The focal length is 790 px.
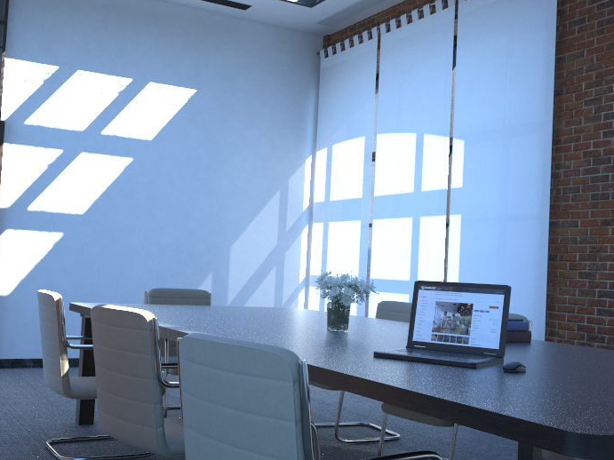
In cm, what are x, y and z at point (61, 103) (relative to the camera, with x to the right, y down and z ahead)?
(-252, -130, 814)

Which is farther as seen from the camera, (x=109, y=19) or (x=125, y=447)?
(x=109, y=19)

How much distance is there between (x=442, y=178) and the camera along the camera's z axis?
7353mm

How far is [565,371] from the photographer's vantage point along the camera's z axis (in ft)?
8.69

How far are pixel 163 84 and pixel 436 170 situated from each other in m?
3.24

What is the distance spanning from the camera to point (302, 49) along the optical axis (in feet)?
31.3

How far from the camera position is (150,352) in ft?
10.0

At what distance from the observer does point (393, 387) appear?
6.87ft

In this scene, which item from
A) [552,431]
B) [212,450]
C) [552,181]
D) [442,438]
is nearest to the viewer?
[552,431]

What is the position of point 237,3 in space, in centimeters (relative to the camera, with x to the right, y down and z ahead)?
(-84, -275, 955)

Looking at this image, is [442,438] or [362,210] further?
[362,210]

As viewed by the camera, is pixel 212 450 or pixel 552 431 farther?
pixel 212 450

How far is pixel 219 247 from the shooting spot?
896 cm

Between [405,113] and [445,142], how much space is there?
2.47ft

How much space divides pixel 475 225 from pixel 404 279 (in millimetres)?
1130

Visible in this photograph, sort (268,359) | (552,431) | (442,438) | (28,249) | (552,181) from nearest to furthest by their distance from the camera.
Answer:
1. (552,431)
2. (268,359)
3. (442,438)
4. (552,181)
5. (28,249)

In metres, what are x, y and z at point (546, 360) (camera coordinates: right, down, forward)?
(0.92, 0.50, 3.02)

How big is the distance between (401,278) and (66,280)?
3.42 m

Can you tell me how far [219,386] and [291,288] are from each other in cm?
739

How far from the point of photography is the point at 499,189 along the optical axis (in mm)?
6676

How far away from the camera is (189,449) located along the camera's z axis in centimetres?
219

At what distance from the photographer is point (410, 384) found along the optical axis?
2134 millimetres

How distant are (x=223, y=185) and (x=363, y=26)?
2410mm
